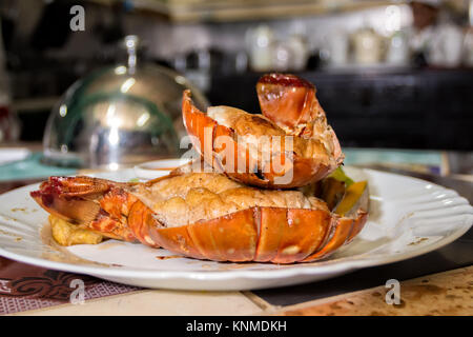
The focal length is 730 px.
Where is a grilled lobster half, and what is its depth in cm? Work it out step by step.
Location: (208, 217)
Edge pixels: (32, 195), (360, 230)
Span in pixels = sqrt((360 - 32)**2 + (230 - 195)**2) = 330 px
True span ~ 17.7 cm
Depth = focal length * true span / span in pixels = 730 * 17.7 / 330 = 39.2 cm
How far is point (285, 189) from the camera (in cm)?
40.0
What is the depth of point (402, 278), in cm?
38.7
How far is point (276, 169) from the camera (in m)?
0.387
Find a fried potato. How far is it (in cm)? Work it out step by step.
Location: (72, 233)
Edge pixels: (50, 226), (101, 241)
Span in pixels = sqrt((101 - 50)**2 + (241 - 226)**2) = 53 px
True span ~ 3.1 cm
Depth = focal length * true span / span in pixels = 730 * 3.1 / 53 = 42.7 cm
